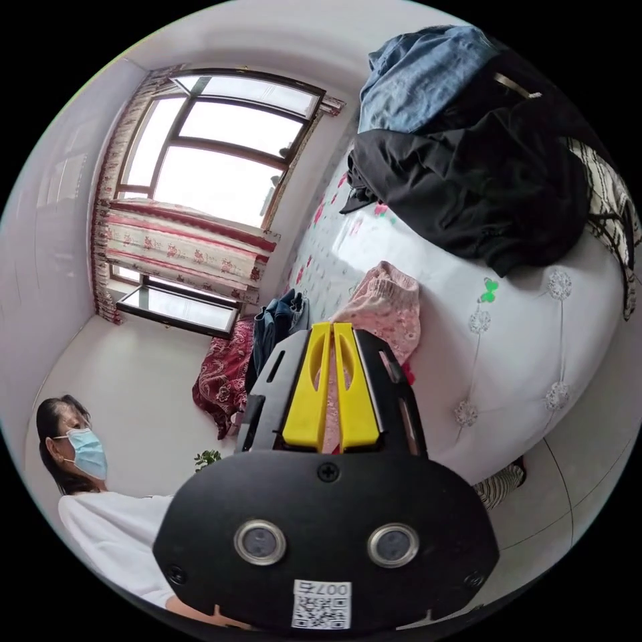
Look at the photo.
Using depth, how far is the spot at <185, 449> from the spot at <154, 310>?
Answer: About 1.513 m, straight-line.
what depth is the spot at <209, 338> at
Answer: Its depth is about 2.171 m.
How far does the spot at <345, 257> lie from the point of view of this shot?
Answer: The depth is 0.682 m.
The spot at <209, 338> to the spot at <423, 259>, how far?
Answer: 2.492 m
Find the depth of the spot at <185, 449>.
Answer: Depth: 1.171 m.
